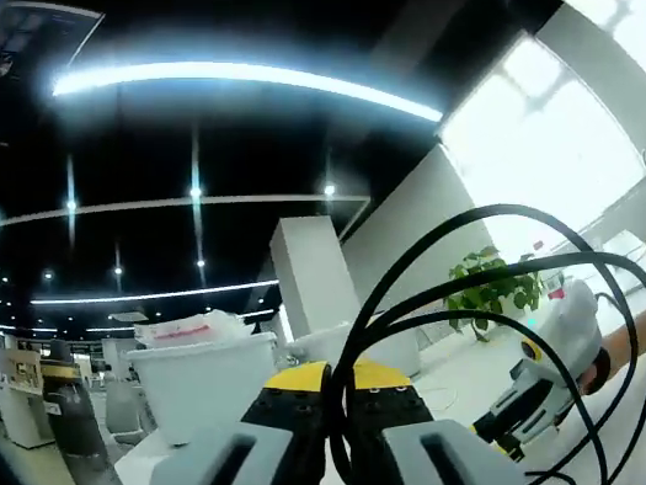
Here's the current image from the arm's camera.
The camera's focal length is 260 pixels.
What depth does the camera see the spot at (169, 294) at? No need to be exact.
Around 4.6 meters
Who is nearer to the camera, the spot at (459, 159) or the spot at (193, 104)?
The spot at (193, 104)
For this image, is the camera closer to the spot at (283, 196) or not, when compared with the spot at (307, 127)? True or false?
False
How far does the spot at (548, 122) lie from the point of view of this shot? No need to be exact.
Around 1.5 meters
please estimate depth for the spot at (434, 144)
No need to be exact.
Around 2.8 meters
